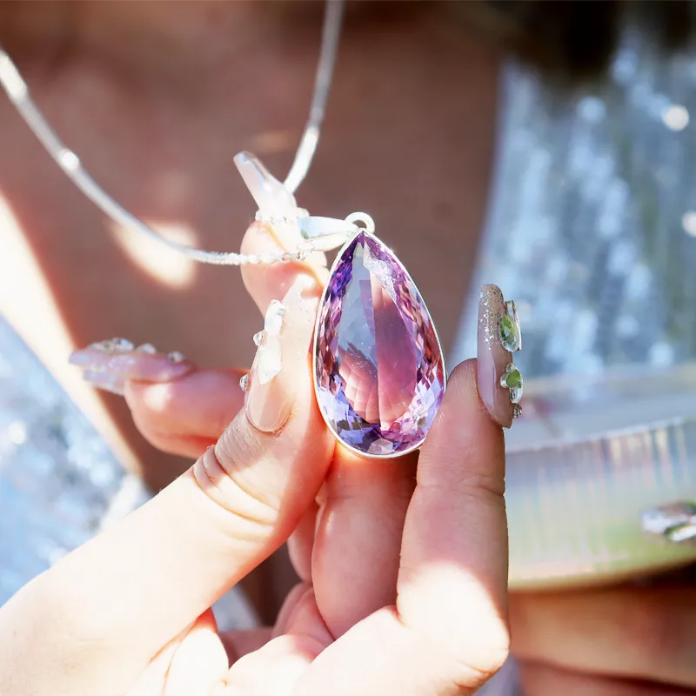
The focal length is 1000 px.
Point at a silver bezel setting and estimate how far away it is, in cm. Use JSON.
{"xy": [315, 346], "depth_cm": 16.0}
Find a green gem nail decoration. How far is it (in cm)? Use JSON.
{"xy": [512, 382], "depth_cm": 15.1}
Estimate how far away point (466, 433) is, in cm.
15.2
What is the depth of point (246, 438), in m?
0.158
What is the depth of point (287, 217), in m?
0.167
